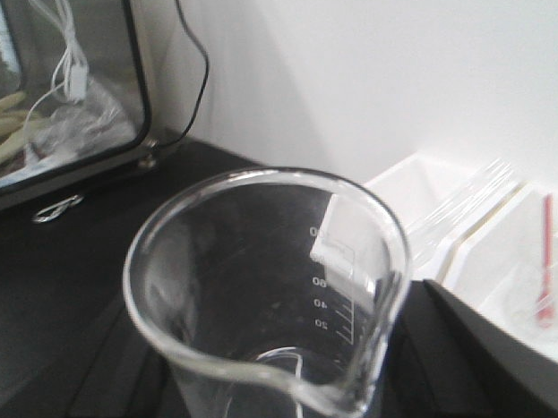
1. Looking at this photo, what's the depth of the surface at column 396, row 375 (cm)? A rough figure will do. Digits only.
10
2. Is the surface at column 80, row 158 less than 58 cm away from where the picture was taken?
No.
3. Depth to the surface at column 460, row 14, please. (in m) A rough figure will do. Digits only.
0.56
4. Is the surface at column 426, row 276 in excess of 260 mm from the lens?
Yes.
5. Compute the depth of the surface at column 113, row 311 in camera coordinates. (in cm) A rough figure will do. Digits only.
10
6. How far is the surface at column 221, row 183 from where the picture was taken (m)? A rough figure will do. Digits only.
0.12
